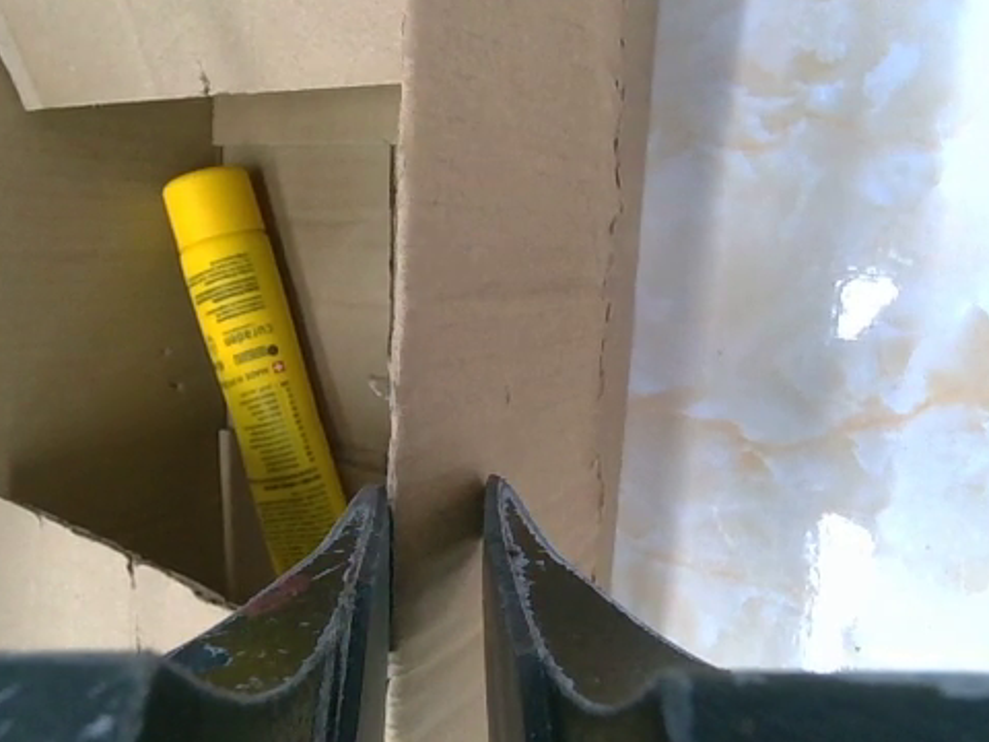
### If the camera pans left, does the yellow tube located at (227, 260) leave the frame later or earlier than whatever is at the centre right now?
later

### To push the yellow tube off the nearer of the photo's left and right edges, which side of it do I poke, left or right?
right

